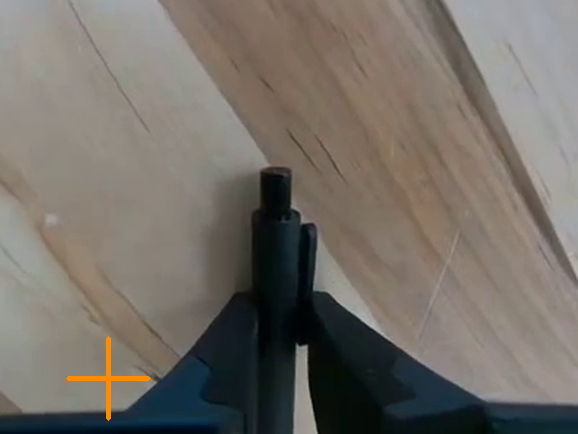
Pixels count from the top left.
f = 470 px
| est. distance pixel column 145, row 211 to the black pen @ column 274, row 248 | 1.1 inches |
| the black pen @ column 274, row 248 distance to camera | 3.8 inches |
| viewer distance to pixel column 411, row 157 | 4.0 inches |
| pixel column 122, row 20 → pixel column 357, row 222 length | 2.4 inches |
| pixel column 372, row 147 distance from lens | 3.9 inches |
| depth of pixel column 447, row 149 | 4.0 inches |
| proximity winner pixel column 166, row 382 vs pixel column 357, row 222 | pixel column 166, row 382 |
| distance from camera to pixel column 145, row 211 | 3.8 inches |
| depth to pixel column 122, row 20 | 3.4 inches |
